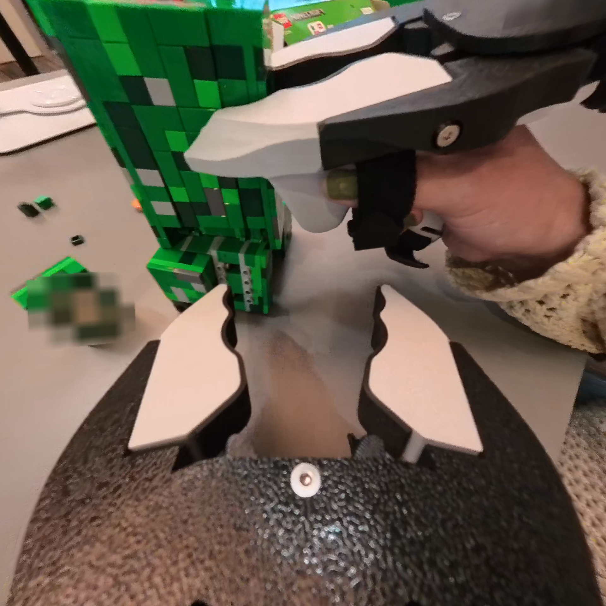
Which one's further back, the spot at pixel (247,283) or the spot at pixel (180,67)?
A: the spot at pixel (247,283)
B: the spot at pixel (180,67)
A: the spot at pixel (247,283)

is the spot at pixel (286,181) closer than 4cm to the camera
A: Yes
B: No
B: No

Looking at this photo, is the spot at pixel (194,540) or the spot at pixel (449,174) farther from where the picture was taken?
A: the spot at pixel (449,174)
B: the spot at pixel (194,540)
A: the spot at pixel (449,174)

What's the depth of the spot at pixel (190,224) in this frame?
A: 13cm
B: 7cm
A: 13cm

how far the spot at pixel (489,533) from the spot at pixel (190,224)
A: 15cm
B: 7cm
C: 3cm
A: 15cm

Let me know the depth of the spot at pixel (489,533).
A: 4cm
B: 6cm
A: 4cm

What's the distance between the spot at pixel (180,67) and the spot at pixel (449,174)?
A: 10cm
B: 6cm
A: 10cm

